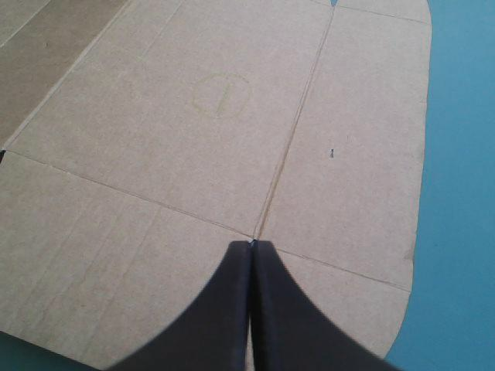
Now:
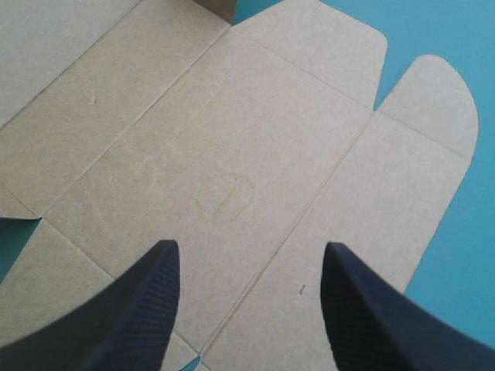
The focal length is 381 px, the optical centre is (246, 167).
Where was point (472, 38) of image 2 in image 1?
out of view
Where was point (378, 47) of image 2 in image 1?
out of view
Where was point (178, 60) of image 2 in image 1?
out of view
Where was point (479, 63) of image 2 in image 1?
out of view
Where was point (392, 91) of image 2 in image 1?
out of view
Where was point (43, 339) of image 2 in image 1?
on the gripper
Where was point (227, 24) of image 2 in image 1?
out of view
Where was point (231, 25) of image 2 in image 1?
out of view
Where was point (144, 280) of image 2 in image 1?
on the gripper
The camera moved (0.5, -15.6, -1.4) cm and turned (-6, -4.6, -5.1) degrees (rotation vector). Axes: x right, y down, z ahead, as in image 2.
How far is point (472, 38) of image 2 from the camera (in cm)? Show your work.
Match in image 1: out of view, so can't triangulate
Estimated depth ≈ 44.2 cm
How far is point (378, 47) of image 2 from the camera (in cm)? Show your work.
Match in image 1: out of view, so can't triangulate
Estimated depth ≈ 43.5 cm
